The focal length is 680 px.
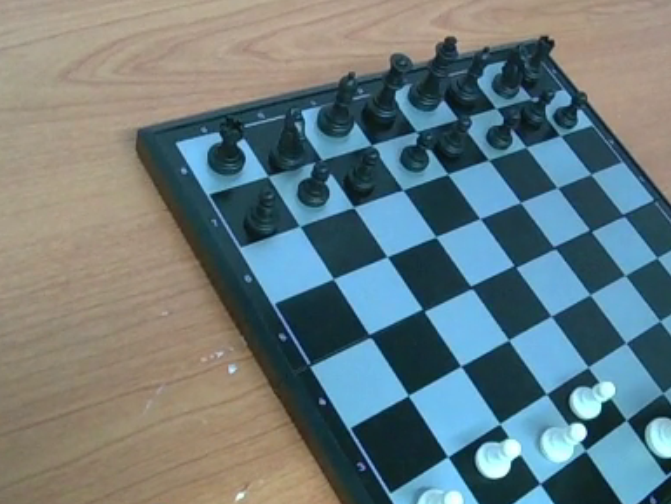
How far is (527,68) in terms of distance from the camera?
0.436 metres

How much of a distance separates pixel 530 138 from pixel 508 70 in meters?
0.044

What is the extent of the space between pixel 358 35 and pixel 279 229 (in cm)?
17.5

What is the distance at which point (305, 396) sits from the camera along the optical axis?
286 mm

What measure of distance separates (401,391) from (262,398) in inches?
2.40

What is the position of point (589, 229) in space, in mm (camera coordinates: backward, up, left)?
(-383, 13, -147)

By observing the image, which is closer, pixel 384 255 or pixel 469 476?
pixel 469 476

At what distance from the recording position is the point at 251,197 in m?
0.334

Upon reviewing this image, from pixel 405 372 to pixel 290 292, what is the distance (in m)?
0.063

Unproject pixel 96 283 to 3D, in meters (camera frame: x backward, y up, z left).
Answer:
(-0.308, -0.014, 0.103)

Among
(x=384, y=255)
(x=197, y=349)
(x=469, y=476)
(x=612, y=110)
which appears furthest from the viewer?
(x=612, y=110)

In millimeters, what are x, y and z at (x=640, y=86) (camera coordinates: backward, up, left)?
(-501, 125, -229)

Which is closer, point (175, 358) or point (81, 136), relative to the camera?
point (175, 358)

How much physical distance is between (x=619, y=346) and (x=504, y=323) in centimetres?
6.7

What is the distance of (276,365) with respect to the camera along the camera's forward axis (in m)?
0.293

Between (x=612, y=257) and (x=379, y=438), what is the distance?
183mm

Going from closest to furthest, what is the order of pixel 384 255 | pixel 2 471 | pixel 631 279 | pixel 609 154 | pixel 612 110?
1. pixel 2 471
2. pixel 384 255
3. pixel 631 279
4. pixel 609 154
5. pixel 612 110

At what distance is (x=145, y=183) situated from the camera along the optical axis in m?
0.342

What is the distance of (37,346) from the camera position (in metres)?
0.287

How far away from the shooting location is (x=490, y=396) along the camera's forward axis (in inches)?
12.07

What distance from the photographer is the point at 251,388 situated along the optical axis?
29.9 cm

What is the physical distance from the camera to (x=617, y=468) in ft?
0.991

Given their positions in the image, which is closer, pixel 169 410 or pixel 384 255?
pixel 169 410
